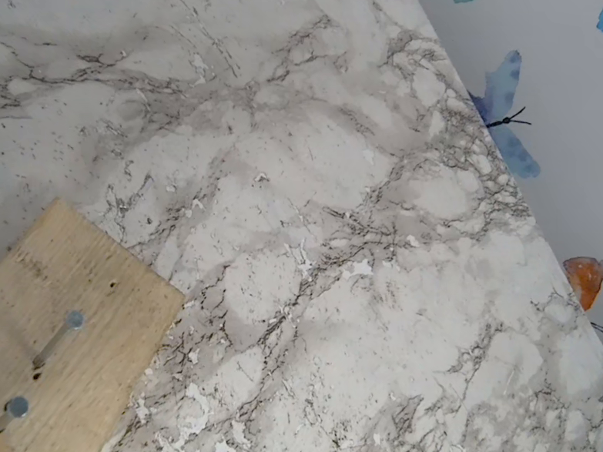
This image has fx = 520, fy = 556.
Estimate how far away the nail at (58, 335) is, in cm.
22.6
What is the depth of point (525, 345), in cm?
50.1
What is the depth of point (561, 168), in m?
0.602
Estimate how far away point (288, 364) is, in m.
0.345
